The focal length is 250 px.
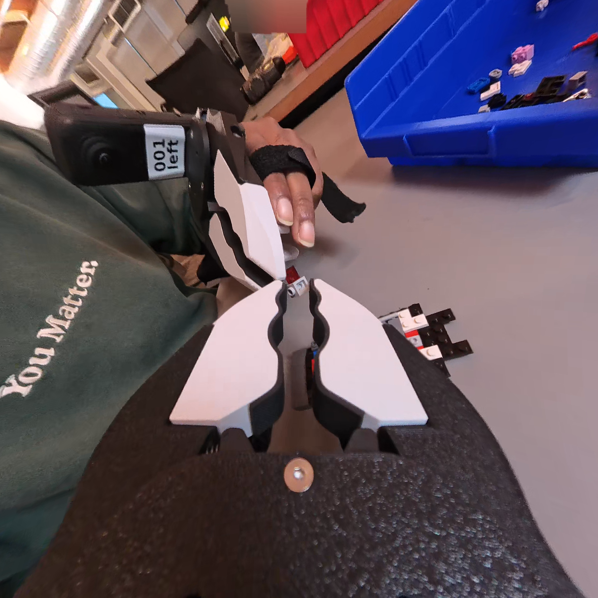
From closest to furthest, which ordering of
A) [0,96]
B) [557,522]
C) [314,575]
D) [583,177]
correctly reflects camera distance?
[314,575] → [557,522] → [583,177] → [0,96]

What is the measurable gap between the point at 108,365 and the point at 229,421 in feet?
0.756

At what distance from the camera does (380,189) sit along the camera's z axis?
292 millimetres

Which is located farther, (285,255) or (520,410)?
(285,255)

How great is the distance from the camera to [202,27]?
12.570 ft

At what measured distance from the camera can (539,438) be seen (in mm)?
116

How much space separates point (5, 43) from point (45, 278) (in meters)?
6.109

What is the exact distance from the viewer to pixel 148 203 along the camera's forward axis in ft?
1.178

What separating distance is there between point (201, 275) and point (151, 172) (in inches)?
10.45

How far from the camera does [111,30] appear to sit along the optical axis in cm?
442.8

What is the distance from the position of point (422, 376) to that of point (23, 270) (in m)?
0.321

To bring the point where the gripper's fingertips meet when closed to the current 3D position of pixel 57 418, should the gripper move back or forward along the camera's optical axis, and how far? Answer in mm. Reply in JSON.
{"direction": "forward", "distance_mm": 49}

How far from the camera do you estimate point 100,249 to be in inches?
10.76

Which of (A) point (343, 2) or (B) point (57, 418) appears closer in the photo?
(B) point (57, 418)

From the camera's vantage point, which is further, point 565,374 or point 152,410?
point 565,374

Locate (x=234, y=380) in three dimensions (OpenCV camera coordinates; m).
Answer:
(-0.019, 0.024, 0.074)

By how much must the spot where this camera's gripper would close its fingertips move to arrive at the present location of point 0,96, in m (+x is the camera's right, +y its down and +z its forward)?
(-3.913, -2.644, 3.145)

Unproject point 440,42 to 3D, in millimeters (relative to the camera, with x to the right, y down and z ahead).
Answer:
(153, -277, 271)

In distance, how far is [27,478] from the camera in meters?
0.172

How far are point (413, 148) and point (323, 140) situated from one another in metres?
0.301

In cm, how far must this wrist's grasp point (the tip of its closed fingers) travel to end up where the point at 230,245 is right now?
5.7

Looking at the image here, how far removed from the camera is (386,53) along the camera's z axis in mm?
252

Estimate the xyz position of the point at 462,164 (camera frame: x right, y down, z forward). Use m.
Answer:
(0.152, -0.124, 0.232)

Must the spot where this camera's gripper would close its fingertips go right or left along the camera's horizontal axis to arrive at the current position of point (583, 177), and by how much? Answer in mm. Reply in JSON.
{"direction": "right", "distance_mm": 191}

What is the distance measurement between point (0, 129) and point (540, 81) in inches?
21.07

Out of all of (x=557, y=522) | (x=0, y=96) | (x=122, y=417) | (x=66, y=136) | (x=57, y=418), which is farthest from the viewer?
(x=0, y=96)

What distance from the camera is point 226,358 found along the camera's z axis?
80 millimetres
